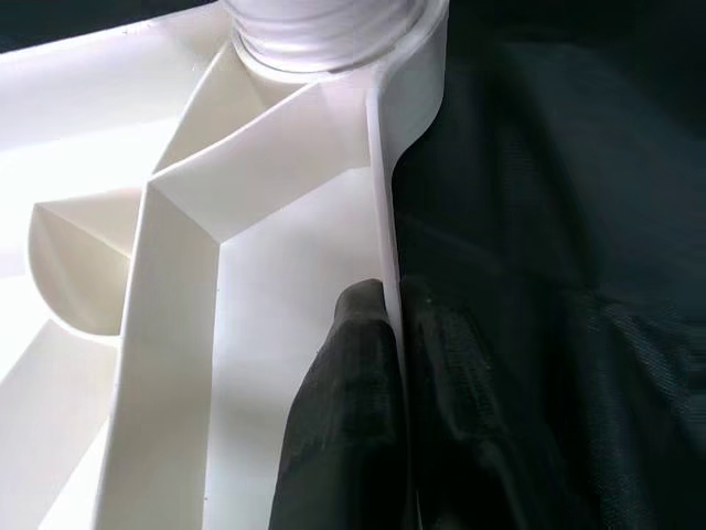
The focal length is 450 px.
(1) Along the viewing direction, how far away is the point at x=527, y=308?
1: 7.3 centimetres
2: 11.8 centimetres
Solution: 2
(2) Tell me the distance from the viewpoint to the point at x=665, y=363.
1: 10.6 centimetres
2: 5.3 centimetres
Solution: 1
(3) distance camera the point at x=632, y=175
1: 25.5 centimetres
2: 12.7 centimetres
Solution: 2
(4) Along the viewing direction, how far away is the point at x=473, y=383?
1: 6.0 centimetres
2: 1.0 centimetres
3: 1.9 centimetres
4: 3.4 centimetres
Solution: 1
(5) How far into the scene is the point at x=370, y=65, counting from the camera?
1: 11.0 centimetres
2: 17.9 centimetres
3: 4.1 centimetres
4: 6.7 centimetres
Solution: 1
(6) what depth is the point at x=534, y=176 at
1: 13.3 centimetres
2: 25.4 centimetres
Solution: 1
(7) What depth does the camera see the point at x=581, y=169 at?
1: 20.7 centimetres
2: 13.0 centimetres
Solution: 2
